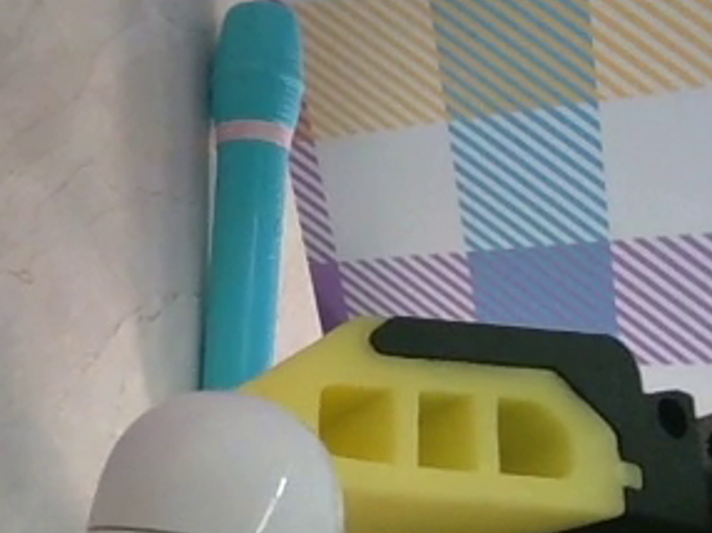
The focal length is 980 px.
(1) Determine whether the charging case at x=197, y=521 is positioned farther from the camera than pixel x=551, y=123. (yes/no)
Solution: No.
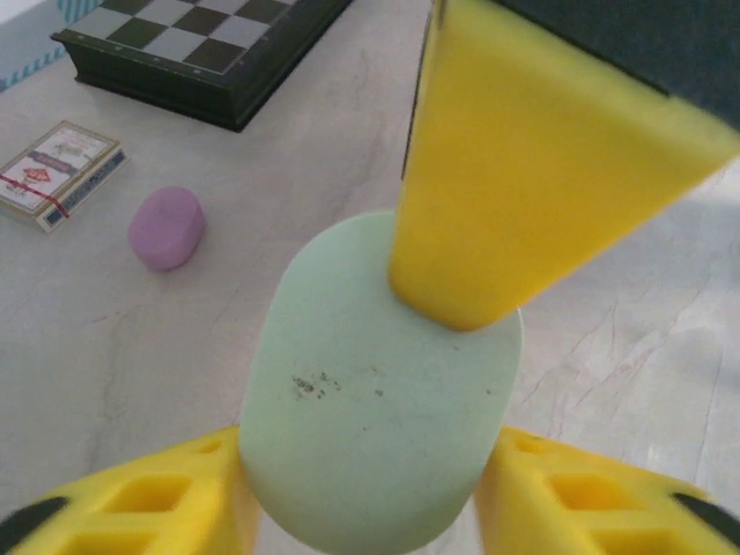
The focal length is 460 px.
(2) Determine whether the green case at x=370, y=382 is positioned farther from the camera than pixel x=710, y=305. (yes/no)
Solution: No.
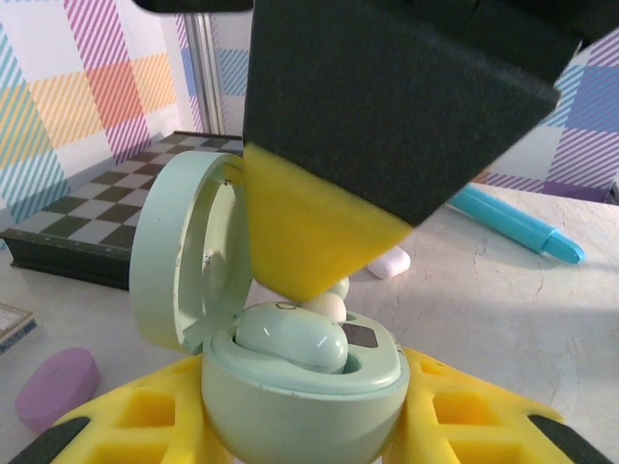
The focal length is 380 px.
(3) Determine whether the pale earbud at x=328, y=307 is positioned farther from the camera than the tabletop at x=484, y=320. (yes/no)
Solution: No.
